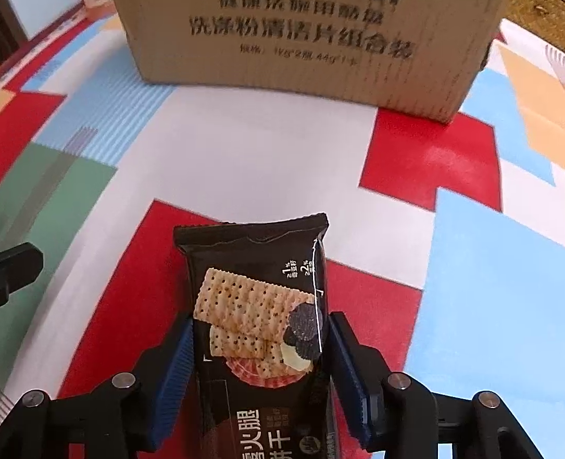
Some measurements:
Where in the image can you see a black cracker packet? (264, 343)
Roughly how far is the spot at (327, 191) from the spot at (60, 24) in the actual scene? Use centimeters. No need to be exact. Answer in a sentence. The actual distance between the spot at (327, 191) and the spot at (60, 24) is close to 45 centimetres.
